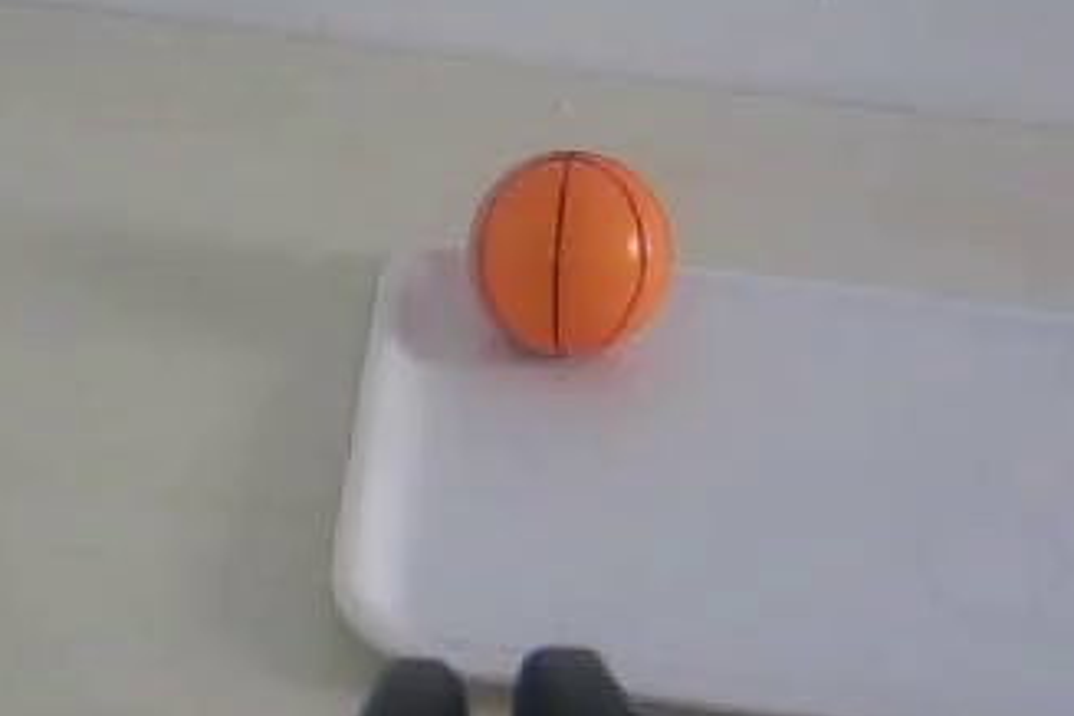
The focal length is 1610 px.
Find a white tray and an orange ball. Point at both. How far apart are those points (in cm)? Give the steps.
White tray: at (924, 550), depth ≈ 43.5 cm
Orange ball: at (569, 251), depth ≈ 45.3 cm
Gap across the image ≈ 12.5 cm
Depth gap = 45.3 - 43.5 = 1.8 cm
Total distance = √(gap across the image² + depth gap²) = √(12.5² + 1.8²) = 12.6 cm
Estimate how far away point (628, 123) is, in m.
0.642
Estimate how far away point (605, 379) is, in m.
0.484
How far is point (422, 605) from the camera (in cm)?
39.3
